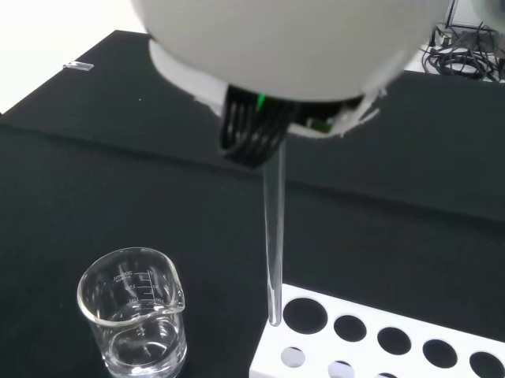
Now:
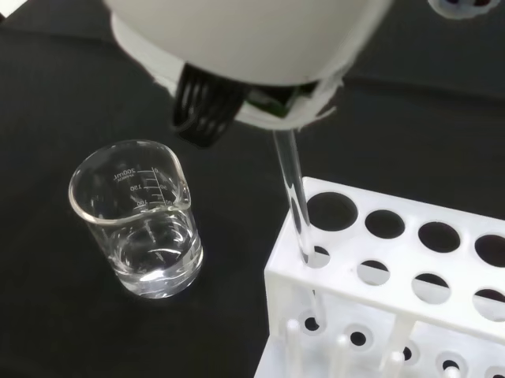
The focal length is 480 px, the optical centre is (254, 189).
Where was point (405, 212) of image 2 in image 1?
[367, 318]
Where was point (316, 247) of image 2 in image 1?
[292, 348]
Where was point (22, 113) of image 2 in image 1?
[17, 207]
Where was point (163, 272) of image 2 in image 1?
[151, 367]
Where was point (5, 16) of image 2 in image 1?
[3, 112]
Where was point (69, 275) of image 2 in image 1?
[60, 367]
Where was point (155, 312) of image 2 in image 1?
out of view
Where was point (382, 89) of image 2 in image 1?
[344, 198]
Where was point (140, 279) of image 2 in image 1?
[128, 373]
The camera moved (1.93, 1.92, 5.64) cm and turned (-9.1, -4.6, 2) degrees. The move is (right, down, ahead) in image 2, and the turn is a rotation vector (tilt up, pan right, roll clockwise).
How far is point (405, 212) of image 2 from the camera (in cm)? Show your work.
In image 1: (367, 318)
Lens distortion: small
With the camera's turn undone = (367, 318) rotated by (9.1, 4.6, -2) degrees = (408, 236)
Disparity in y = 236 − 212 = 24 px
Pixels from centre = 236 − 189 = 47 px
Depth = (focal length × move down − pixels from centre × move ahead) ÷ disparity = (480 × 1.92 − 47 × 5.64) ÷ 24 = (921.6 − 265.08) ÷ 24 = 656.52 ÷ 24 = 27.4 cm
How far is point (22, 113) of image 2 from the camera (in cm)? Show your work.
In image 1: (17, 207)
Lens distortion: small
With the camera's turn undone = (17, 207) rotated by (9.1, 4.6, -2) degrees = (62, 139)
Disparity in x = 62 − 22 = 40 px
Pixels from centre = 62 − 254 = -192 px
Depth = (focal length × move right − pixels from centre × move ahead) ÷ disparity = (480 × 1.93 − (-192) × 5.64) ÷ 40 = (926.4 − (-1082.88)) ÷ 40 = 2009.28 ÷ 40 = 50.2 cm
